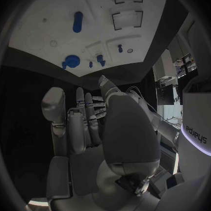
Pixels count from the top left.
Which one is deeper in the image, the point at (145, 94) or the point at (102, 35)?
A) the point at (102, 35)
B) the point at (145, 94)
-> B)
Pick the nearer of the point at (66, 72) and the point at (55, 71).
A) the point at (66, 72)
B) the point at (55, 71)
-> B)
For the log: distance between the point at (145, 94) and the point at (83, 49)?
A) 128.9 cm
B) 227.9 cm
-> A)
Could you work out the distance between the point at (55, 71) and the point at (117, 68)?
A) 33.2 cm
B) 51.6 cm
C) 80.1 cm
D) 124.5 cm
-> A)
